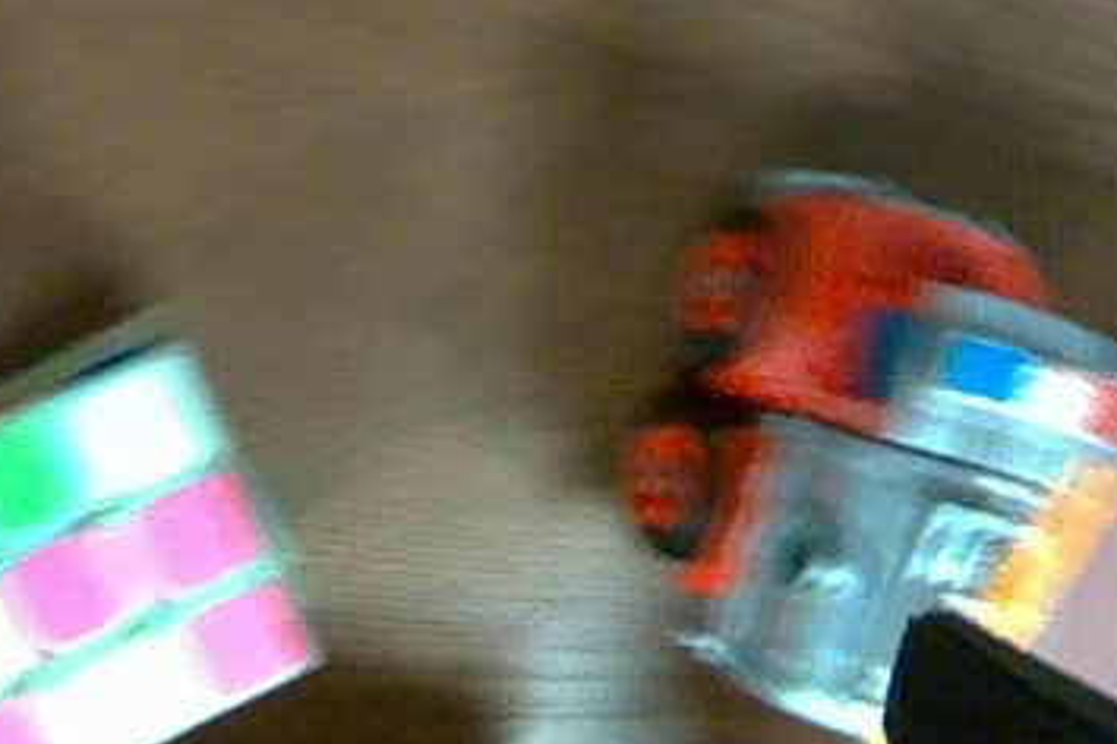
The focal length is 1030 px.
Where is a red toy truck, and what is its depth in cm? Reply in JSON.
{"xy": [809, 266], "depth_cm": 18.7}
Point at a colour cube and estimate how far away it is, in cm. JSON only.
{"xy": [61, 550], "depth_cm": 15.1}
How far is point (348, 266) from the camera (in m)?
0.214
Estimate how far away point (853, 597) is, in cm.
17.1
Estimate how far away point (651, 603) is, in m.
0.239
